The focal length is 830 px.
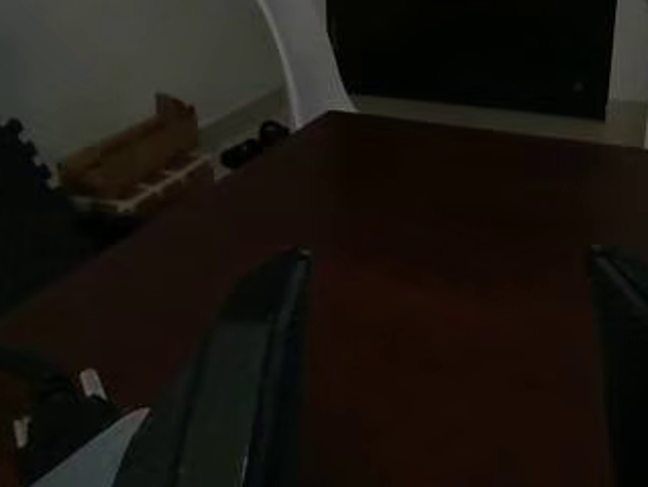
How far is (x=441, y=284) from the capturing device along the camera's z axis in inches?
18.45

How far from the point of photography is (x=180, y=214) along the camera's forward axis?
0.574 m

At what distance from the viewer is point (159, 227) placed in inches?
21.97

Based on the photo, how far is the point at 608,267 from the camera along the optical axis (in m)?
0.101

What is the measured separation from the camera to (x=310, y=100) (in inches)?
47.77

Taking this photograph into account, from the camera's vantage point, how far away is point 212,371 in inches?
3.21
